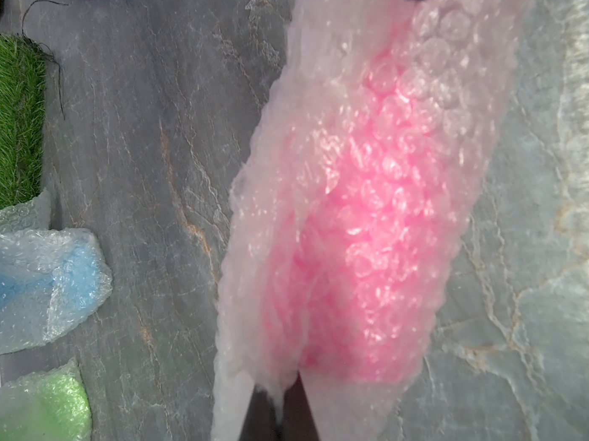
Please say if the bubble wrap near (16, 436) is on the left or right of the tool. From what I can see, left.
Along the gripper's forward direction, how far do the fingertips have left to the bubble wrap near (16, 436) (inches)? I'd say 3.4 in.
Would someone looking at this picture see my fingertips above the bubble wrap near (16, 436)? Yes.
